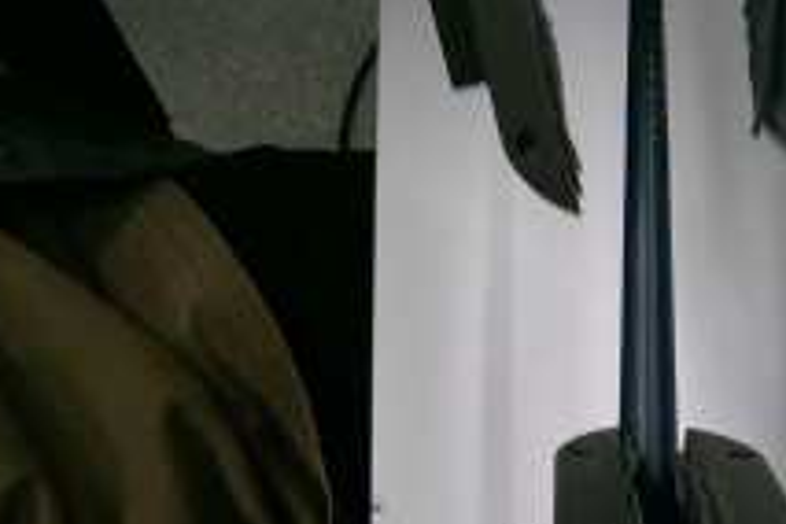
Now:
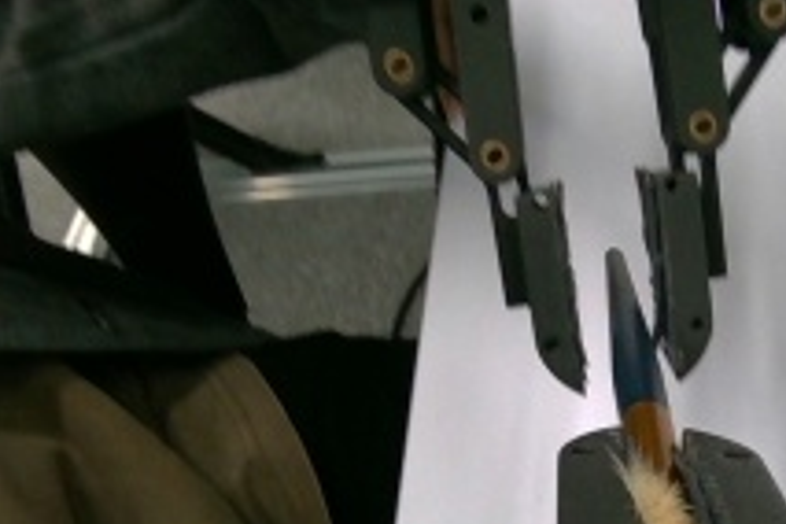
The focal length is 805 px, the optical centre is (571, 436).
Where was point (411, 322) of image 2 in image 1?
[361, 122]
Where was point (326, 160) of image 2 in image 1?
out of view
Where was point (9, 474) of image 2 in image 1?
out of view
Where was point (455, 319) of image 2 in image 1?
[419, 129]
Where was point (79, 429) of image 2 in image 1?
out of view
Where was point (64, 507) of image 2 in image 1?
out of view
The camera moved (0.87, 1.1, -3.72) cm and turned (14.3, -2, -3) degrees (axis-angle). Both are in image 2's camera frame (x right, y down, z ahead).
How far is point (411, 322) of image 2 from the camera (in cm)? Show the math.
In image 1: (361, 122)
Lens distortion: small
Corrected for the turn = (361, 122) rotated by (-14.3, 2, 3) degrees = (413, 330)
Shift in y = 330 - 322 = 8 px, too small to triangulate
Estimated depth ≈ 119.5 cm
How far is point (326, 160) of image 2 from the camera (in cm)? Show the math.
In image 1: out of view, so can't triangulate
Estimated depth ≈ 134.0 cm
